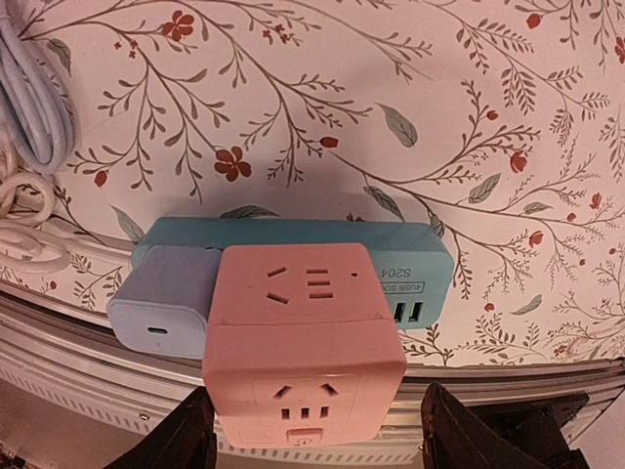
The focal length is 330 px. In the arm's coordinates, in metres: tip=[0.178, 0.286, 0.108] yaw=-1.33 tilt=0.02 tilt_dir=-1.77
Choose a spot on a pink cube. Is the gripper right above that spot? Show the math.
Pink cube: at (303, 332)
Spot straight below the gripper: (317, 404)
Gap right in the picture ≈ -0.003 m
Gap up in the picture ≈ 0.020 m
Picture right, in the arm's axes = (cos(yaw), sin(yaw)) = (cos(-1.33), sin(-1.33)) = (0.238, -0.971)
Picture up, in the arm's axes = (-sin(yaw), cos(yaw)) = (0.971, 0.238)
Move = gap right · picture right + gap up · picture up = -0.003 · (0.238, -0.971) + 0.020 · (0.971, 0.238) = (0.019, 0.008) m
Goal = tip + move = (0.178, 0.286) + (0.019, 0.008) = (0.197, 0.294) m
Length of the move = √(0.019² + 0.008²) = 0.021 m
Lined up (within 0.02 m)? 0.021 ≥ 0.02, so no
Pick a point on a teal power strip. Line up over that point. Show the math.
Teal power strip: at (391, 249)
Spot straight below the gripper: (317, 404)
Gap right in the picture ≈ 0.036 m
Gap up in the picture ≈ 0.017 m
Picture right, in the arm's axes = (cos(yaw), sin(yaw)) = (cos(-1.33), sin(-1.33)) = (0.238, -0.971)
Picture up, in the arm's axes = (-sin(yaw), cos(yaw)) = (0.971, 0.238)
Move = gap right · picture right + gap up · picture up = 0.036 · (0.238, -0.971) + 0.017 · (0.971, 0.238) = (0.025, -0.031) m
Goal = tip + move = (0.178, 0.286) + (0.025, -0.031) = (0.203, 0.255) m
Length of the move = √(0.025² + (-0.031)²) = 0.040 m
Lined up to begin with (within 0.02 m)? 0.040 ≥ 0.02, so no
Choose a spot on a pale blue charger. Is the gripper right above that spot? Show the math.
Pale blue charger: at (161, 303)
Spot straight below the gripper: (317, 404)
Gap right in the picture ≈ -0.054 m
Gap up in the picture ≈ 0.020 m
Picture right, in the arm's axes = (cos(yaw), sin(yaw)) = (cos(-1.33), sin(-1.33)) = (0.238, -0.971)
Picture up, in the arm's axes = (-sin(yaw), cos(yaw)) = (0.971, 0.238)
Move = gap right · picture right + gap up · picture up = -0.054 · (0.238, -0.971) + 0.020 · (0.971, 0.238) = (0.007, 0.057) m
Goal = tip + move = (0.178, 0.286) + (0.007, 0.057) = (0.185, 0.343) m
Length of the move = √(0.007² + 0.057²) = 0.057 m
Lined up (within 0.02 m)? 0.057 ≥ 0.02, so no
